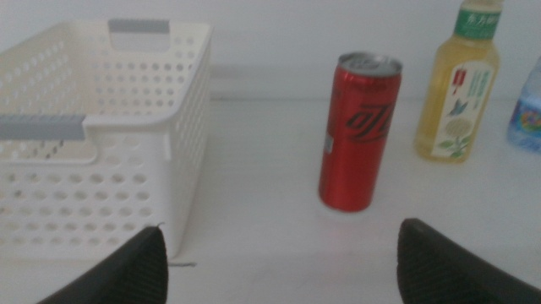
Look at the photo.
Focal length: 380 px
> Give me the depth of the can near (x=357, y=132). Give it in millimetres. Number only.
332
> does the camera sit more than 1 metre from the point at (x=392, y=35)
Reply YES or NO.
NO
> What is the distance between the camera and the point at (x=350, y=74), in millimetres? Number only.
311
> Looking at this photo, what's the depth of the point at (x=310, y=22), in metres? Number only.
0.580
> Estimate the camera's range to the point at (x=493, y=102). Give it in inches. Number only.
25.4
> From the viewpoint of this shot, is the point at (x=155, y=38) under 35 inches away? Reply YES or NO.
YES
